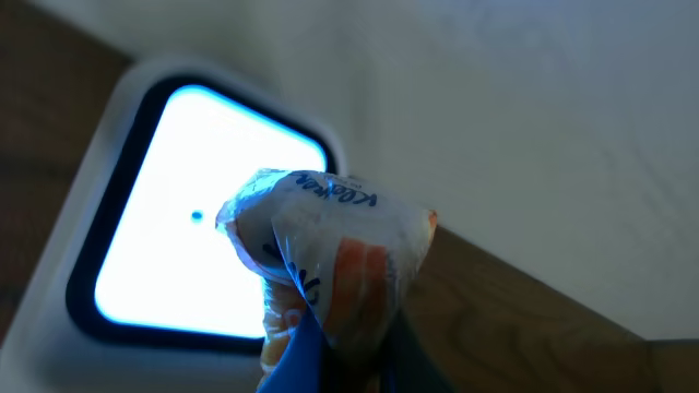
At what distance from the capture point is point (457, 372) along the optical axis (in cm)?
27.8

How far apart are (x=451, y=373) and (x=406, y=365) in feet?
0.819

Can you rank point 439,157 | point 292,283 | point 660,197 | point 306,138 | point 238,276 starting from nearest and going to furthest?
1. point 292,283
2. point 238,276
3. point 306,138
4. point 439,157
5. point 660,197

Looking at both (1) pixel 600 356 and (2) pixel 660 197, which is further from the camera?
(1) pixel 600 356

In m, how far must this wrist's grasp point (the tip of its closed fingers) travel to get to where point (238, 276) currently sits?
0.037

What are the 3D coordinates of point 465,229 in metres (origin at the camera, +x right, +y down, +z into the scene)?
(0.109, 0.032, 0.323)

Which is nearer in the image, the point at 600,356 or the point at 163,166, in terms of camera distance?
the point at 163,166

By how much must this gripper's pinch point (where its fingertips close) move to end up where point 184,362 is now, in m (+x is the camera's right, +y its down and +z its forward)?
(-0.046, 0.013, 0.004)

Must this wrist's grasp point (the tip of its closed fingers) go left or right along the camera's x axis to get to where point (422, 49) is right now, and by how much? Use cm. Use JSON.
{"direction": "right", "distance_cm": 3.5}

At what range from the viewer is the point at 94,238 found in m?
0.088

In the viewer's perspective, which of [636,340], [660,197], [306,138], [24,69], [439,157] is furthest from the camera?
[636,340]

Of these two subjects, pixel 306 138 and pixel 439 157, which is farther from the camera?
pixel 439 157

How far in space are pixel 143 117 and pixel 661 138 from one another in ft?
0.844

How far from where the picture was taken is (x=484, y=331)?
32.1cm

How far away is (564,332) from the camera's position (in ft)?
1.426

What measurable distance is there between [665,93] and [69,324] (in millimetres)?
255

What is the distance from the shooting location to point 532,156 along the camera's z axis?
0.721 ft

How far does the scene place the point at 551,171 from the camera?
0.233 meters

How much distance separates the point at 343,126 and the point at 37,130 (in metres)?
0.145

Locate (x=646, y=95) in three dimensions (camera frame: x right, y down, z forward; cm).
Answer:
(15.0, -5.0, 17.5)

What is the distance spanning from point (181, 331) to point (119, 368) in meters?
0.016

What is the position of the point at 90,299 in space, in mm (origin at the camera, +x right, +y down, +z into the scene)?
(-63, 26, 87)

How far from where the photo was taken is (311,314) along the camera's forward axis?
76 millimetres

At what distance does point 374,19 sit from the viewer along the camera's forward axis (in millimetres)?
154

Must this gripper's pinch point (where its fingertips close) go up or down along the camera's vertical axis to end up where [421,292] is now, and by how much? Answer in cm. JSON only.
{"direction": "down", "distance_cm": 4.2}

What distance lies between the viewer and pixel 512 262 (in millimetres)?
381
